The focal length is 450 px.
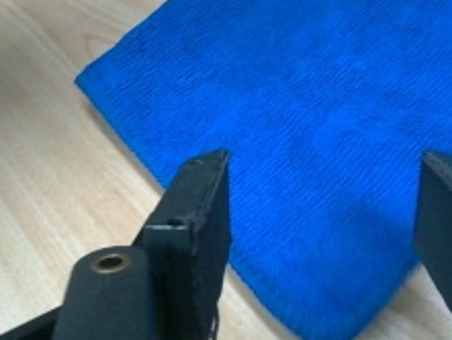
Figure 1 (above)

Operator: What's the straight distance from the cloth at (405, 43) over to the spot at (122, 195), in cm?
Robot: Roughly 12.3 centimetres
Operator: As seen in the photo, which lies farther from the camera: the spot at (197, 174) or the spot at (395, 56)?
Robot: The spot at (395, 56)
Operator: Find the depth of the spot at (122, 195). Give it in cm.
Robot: Roughly 17.8 centimetres
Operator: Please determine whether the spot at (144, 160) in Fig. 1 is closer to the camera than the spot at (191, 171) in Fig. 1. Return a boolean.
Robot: False
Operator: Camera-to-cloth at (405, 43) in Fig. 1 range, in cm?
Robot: Roughly 16.0 centimetres
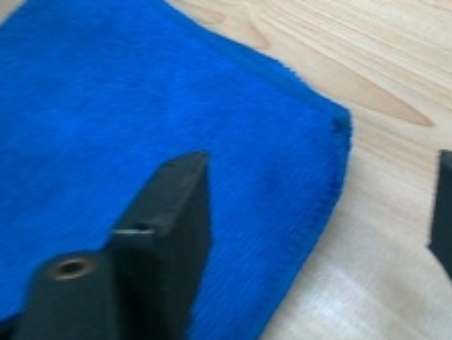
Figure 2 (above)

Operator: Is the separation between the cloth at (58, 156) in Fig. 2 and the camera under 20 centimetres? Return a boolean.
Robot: True
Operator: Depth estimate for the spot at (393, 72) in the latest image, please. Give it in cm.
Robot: Roughly 16.4 centimetres
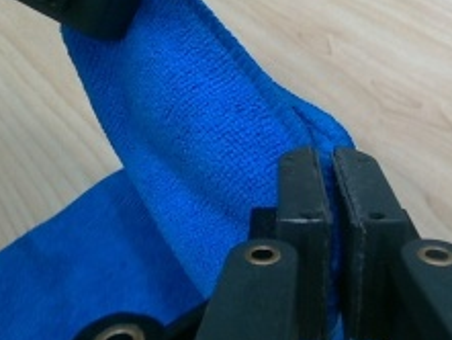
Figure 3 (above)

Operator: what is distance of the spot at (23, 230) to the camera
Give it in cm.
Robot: Roughly 24.9 centimetres
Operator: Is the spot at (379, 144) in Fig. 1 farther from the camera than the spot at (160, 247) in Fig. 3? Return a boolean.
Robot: False
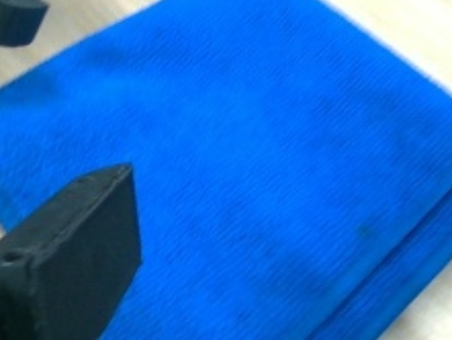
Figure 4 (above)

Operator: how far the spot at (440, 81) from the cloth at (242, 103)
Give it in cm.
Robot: Roughly 9.3 centimetres
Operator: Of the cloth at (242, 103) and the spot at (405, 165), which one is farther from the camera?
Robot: The cloth at (242, 103)
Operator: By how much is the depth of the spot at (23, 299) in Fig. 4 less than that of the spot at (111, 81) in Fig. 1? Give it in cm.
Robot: 13.4 centimetres
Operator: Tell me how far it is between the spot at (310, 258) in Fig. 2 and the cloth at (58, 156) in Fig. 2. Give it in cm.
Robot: Roughly 9.6 centimetres
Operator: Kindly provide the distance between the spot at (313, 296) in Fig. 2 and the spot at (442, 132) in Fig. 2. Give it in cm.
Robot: Roughly 7.4 centimetres
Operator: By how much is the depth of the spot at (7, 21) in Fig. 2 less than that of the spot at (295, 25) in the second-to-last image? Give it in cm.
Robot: 12.9 centimetres
